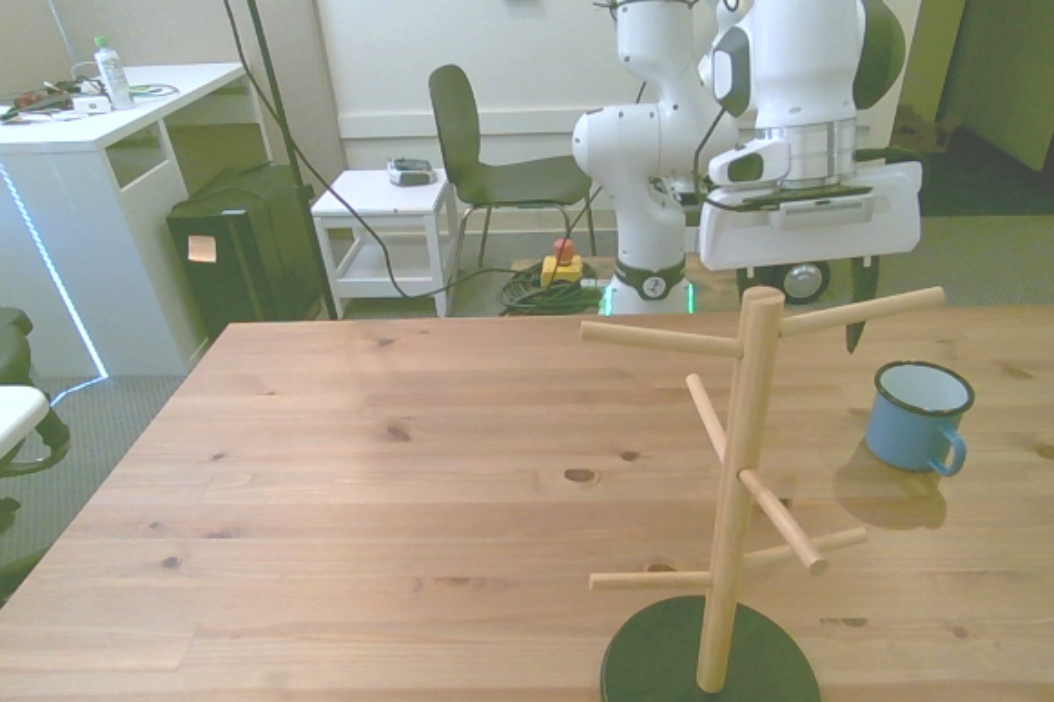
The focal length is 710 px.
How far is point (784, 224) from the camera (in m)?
0.662
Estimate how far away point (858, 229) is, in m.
0.655
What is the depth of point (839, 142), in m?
0.612
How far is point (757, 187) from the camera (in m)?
0.646
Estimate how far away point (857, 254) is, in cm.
66.6
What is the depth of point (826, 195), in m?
0.638
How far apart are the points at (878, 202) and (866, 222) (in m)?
0.020
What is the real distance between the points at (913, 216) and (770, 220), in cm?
12.5
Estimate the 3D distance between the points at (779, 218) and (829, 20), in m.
0.166
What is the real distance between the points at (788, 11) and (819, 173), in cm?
13.3
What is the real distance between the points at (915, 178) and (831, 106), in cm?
10.7
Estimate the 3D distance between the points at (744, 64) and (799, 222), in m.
0.151
